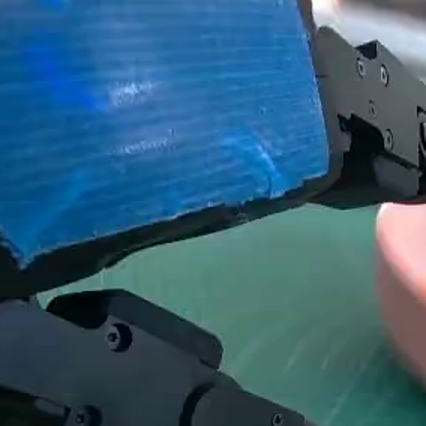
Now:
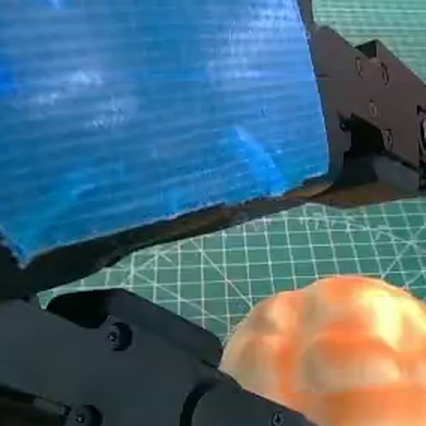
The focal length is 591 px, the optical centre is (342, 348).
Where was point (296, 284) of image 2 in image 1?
out of view
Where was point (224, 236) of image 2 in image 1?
out of view
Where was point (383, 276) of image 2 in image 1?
out of view
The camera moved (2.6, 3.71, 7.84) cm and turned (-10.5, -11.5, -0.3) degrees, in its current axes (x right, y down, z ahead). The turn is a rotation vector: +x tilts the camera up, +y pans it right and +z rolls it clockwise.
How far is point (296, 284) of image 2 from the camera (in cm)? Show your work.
In image 1: out of view, so can't triangulate
Estimated depth: about 24.8 cm
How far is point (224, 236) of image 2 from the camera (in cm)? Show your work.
In image 1: out of view, so can't triangulate
Estimated depth: about 26.0 cm
